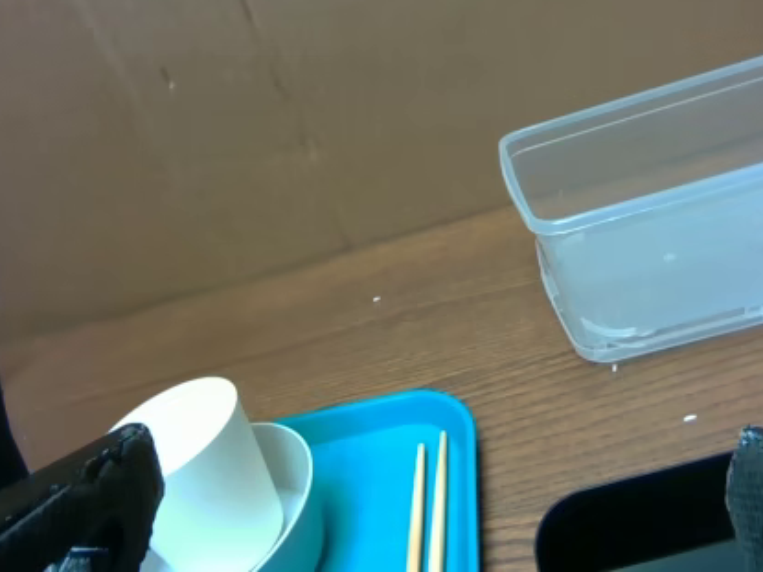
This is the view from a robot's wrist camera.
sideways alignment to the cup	left by 10.4 cm
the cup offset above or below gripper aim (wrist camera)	down by 16.1 cm
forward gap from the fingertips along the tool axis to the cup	12.6 cm
